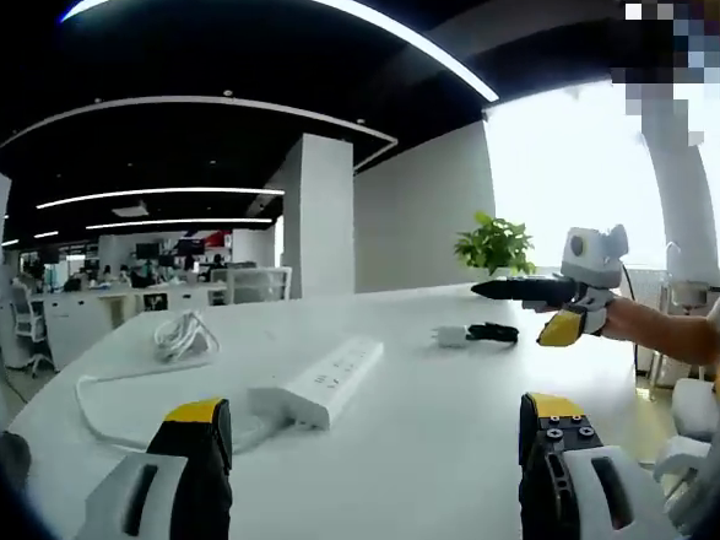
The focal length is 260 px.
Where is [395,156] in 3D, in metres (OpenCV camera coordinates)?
(0.463, -1.520, 3.219)

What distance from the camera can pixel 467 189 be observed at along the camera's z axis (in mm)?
2426

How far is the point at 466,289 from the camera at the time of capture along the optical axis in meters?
1.323

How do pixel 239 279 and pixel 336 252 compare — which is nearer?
pixel 239 279

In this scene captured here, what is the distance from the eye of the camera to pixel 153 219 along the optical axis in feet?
14.893

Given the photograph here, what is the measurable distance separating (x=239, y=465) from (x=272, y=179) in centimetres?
483.8

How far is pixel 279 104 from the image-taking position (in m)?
2.247

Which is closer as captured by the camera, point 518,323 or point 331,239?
point 518,323

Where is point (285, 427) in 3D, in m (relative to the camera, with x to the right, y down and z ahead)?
(-0.065, 0.133, 0.185)

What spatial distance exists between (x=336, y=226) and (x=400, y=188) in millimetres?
949

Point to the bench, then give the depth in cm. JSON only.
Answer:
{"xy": [432, 451], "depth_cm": 14.9}

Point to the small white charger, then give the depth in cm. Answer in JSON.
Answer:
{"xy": [450, 334], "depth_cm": 40.6}

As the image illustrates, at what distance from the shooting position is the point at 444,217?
8.779 ft

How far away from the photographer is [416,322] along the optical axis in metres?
0.589

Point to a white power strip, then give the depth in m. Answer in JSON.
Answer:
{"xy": [318, 384], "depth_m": 0.231}

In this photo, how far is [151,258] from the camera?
13.500 ft

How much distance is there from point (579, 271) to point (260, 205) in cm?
556.4

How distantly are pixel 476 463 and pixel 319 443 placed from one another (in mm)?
117

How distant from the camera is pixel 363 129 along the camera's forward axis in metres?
2.802

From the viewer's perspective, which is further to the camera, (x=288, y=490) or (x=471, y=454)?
(x=471, y=454)
